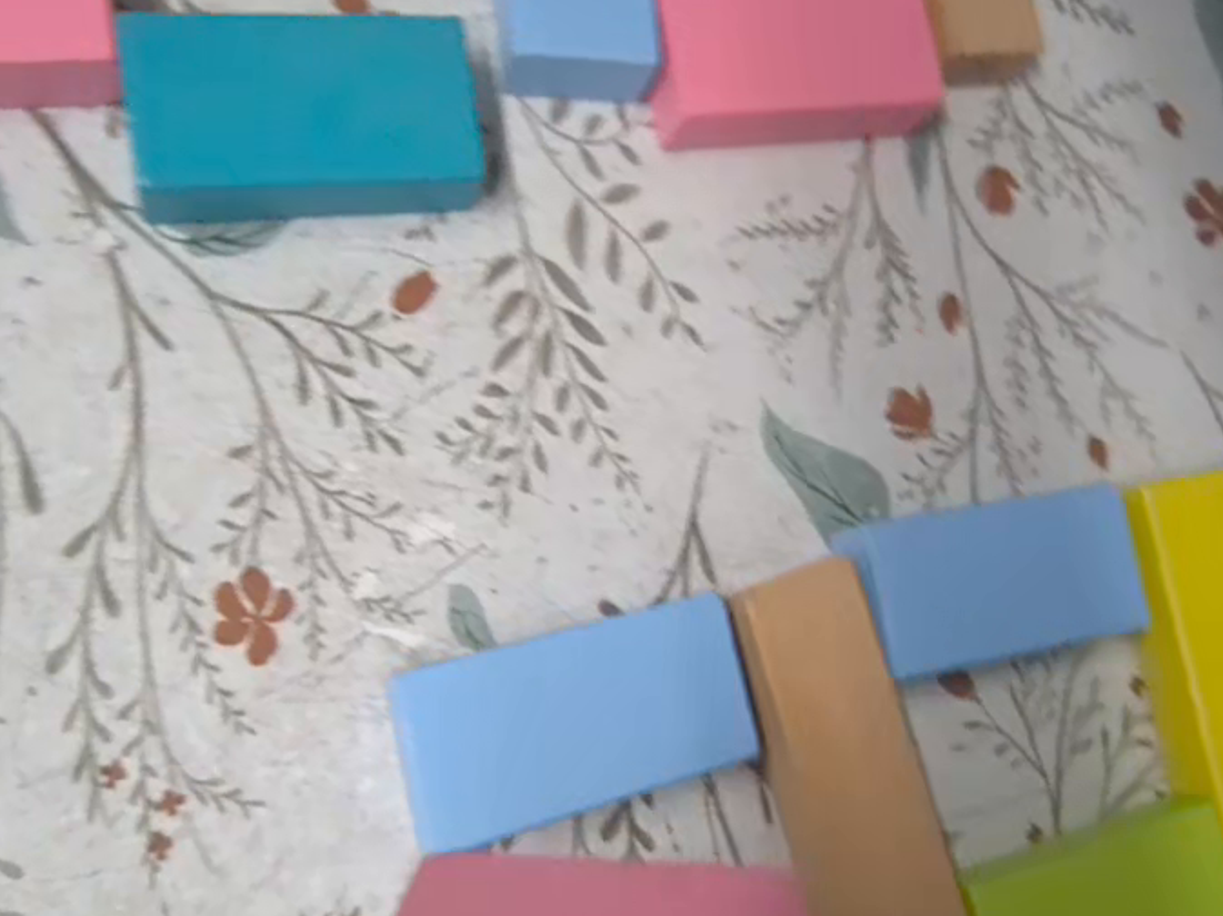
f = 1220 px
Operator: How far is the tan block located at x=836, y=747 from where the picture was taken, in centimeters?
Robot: 22.3 centimeters
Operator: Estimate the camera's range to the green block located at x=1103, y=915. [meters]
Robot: 0.234 meters
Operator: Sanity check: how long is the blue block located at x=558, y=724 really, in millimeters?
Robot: 61 millimeters
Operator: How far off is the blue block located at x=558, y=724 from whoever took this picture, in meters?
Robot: 0.207 meters
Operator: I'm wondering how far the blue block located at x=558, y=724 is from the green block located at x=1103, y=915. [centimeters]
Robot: 11.3 centimeters
